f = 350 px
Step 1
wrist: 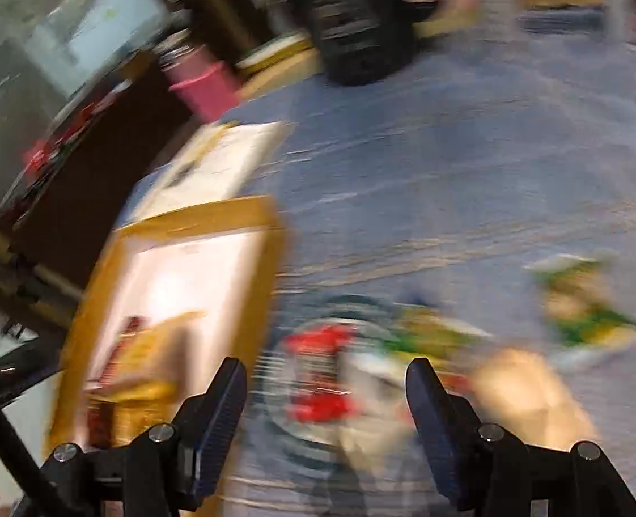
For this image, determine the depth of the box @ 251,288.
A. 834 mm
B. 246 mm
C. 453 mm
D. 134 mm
B
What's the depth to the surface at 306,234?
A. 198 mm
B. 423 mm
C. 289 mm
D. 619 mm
C
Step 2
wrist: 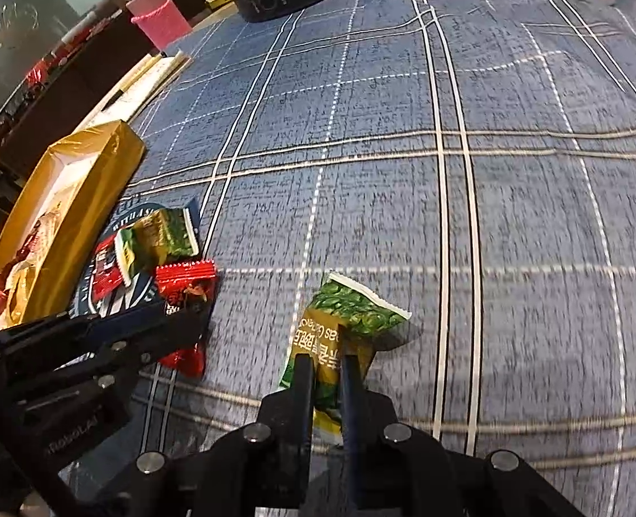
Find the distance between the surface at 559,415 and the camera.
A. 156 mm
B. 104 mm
B
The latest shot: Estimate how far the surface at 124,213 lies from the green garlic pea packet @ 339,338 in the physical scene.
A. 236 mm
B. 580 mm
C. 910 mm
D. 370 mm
A
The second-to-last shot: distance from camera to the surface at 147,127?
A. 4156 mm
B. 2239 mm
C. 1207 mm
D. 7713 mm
C
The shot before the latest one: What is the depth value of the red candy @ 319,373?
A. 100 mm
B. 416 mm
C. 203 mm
C
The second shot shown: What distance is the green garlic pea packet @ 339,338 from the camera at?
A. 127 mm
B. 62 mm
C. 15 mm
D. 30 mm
A
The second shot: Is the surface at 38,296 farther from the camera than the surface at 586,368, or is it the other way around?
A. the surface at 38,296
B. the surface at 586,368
A
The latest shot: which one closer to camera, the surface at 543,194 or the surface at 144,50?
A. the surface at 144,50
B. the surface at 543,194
B
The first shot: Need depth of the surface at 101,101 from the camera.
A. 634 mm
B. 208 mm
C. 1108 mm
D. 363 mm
C
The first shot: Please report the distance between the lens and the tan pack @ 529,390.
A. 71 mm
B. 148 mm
B
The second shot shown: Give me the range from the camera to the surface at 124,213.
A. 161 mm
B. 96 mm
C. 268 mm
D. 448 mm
C
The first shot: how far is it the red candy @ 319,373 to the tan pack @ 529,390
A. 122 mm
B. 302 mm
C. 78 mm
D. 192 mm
A
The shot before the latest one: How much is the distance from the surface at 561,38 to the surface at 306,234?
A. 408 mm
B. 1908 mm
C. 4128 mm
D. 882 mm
A
